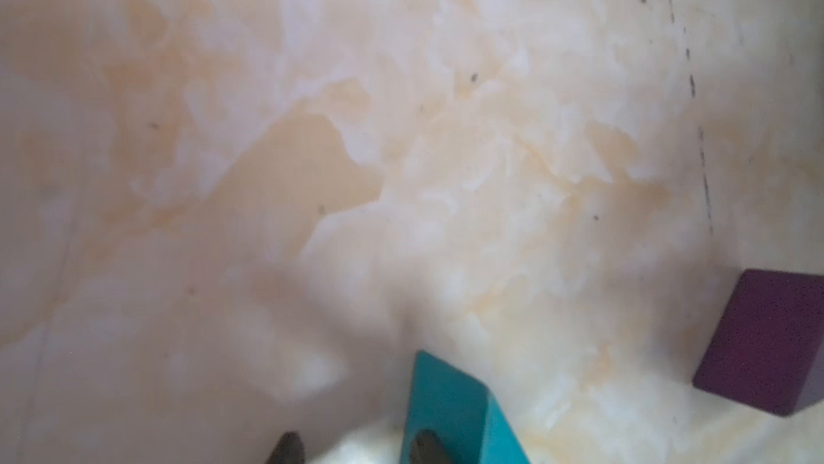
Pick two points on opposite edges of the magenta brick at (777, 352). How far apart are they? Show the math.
Real span ≈ 5.5 cm
Edge pixels: (759, 408), (803, 274)
Span in the image = √((803 − 759)² + (408 − 274)²) = 141 px
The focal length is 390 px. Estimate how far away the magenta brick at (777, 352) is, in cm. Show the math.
Distance from the camera = focal length × real span / span in the image = 390 × 5.5 / 141 = 15.2 cm
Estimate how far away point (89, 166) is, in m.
0.079
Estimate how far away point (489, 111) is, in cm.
11.6
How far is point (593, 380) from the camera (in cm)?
13.8
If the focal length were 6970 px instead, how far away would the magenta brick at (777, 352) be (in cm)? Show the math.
Distance from the camera = focal length × real span / span in the image = 6970 × 5.5 / 141 = 271.9 cm
